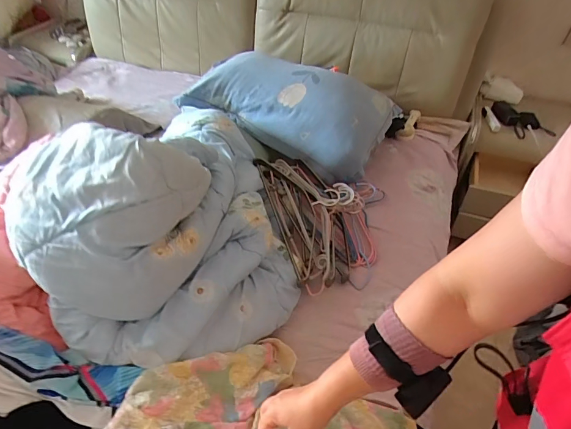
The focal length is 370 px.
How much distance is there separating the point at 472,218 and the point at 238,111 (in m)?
0.979

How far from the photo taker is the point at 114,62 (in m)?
1.760

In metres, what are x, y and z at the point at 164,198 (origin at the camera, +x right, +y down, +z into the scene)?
(-0.213, -0.028, 0.658)

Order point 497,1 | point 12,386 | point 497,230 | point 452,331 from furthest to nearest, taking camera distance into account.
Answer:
point 497,1, point 12,386, point 452,331, point 497,230

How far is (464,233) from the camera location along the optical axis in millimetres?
1456

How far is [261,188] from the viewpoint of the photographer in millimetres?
1021

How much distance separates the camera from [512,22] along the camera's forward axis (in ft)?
4.489

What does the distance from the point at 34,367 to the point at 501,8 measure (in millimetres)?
1721

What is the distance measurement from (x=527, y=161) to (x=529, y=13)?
20.89 inches

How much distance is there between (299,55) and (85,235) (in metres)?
1.289

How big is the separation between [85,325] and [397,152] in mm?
1103

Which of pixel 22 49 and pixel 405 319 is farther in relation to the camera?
pixel 22 49

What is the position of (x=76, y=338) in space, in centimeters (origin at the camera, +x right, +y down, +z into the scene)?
(-39.8, 23.7, 70.5)

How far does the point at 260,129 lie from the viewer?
120.5 centimetres

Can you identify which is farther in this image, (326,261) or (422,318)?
(326,261)

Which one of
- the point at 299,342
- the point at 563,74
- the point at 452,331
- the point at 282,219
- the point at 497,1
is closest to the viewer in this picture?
the point at 452,331

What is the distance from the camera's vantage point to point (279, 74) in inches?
48.04

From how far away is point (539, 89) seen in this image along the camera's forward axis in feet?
4.891

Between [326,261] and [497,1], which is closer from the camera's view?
[326,261]

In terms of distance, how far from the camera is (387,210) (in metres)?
1.151

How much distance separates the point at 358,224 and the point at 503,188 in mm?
688

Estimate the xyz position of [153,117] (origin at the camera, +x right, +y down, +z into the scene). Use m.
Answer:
(-0.535, -0.392, 1.519)

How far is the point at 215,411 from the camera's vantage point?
2.269 ft
